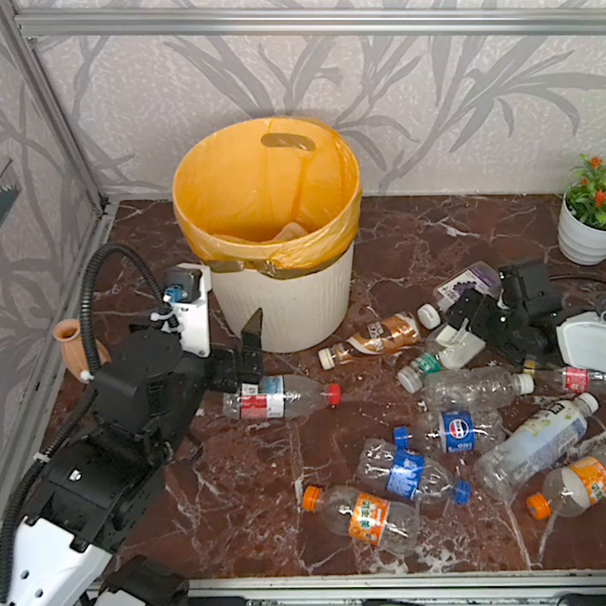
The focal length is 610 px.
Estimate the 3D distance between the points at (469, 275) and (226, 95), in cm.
54.2
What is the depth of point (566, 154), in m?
1.201
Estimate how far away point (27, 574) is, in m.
0.450
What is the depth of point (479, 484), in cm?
85.8
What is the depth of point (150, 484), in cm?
51.4
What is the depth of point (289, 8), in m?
0.962
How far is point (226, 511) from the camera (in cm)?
84.5
